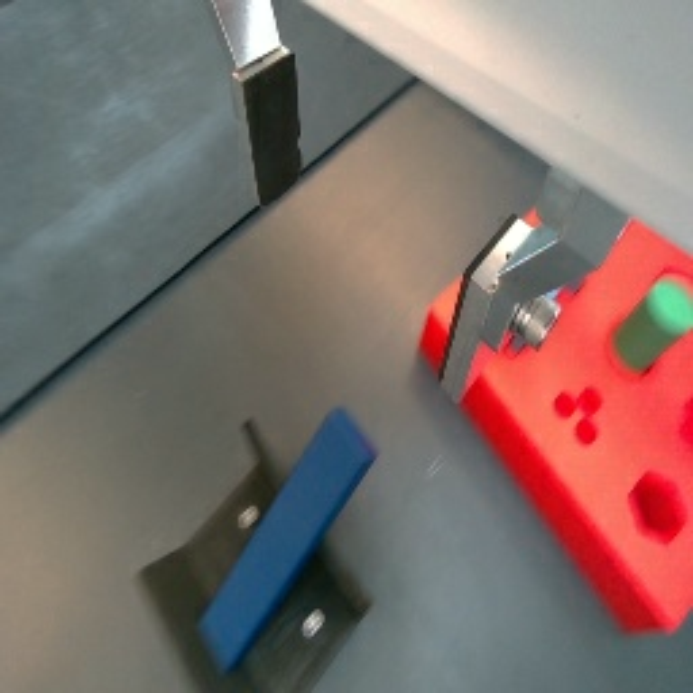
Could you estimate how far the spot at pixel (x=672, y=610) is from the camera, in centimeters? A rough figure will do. 27 centimeters
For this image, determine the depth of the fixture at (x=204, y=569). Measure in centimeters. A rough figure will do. 31 centimeters
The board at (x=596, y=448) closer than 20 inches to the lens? yep
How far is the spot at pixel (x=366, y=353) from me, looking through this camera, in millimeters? 390 millimeters
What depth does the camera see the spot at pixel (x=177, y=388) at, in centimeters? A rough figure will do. 37 centimeters
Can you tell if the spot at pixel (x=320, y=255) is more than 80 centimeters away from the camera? nope
